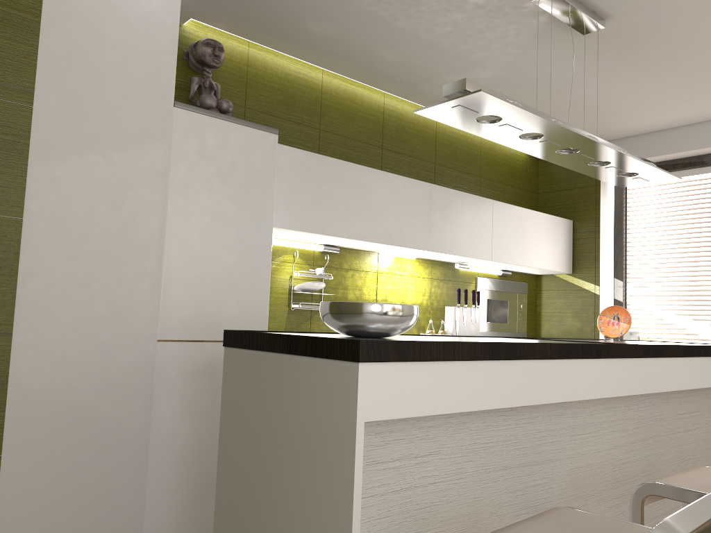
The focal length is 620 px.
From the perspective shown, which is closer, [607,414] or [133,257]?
[133,257]

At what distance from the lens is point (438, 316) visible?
14.4 feet

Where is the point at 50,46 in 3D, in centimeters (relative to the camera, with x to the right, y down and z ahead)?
(-114, -82, 231)

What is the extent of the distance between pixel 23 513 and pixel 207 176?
4.85ft

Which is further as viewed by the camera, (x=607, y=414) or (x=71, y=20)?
(x=607, y=414)

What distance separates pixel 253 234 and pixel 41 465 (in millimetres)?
1262

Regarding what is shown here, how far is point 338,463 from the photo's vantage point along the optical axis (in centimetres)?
150

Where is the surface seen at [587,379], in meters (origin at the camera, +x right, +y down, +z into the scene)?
(0.81, 0.40, 2.16)

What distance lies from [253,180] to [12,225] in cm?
104

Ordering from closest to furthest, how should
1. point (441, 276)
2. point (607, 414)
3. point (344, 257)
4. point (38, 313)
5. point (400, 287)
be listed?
point (38, 313) → point (607, 414) → point (344, 257) → point (400, 287) → point (441, 276)

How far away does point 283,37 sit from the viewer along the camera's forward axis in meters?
3.28

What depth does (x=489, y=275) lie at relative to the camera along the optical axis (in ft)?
15.7

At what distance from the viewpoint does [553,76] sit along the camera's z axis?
364 centimetres

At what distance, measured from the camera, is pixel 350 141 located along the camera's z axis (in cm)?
390

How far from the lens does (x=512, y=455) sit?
2.20m

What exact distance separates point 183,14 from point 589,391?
256cm

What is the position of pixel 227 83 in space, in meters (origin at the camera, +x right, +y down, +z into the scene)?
(-0.69, -0.99, 3.33)

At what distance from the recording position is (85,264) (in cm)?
236

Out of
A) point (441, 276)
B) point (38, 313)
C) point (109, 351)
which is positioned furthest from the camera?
point (441, 276)

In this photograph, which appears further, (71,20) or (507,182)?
(507,182)

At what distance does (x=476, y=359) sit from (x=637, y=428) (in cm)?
152

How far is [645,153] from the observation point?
4.60 meters

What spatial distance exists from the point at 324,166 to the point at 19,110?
1515 millimetres
